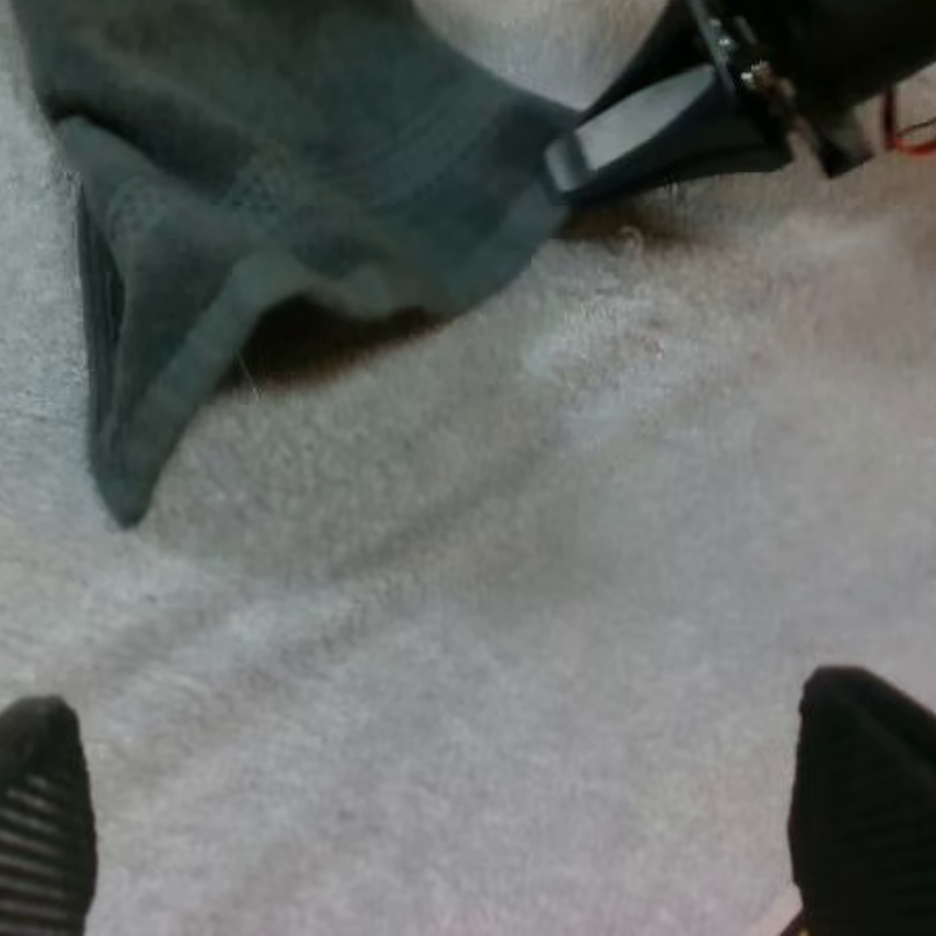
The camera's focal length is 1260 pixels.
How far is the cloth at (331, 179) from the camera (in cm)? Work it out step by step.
Actual span: about 17.6 cm
Edge pixels: (80, 228), (555, 137)
Apparent span = sqrt((555 - 80)^2 + (228 - 137)^2) = 484 px
Depth = focal length * actual span / apparent span = 1260 * 17.6 / 484 = 45.8 cm
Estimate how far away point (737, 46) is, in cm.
39.2
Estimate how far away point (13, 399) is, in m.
0.388
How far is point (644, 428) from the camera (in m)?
0.431
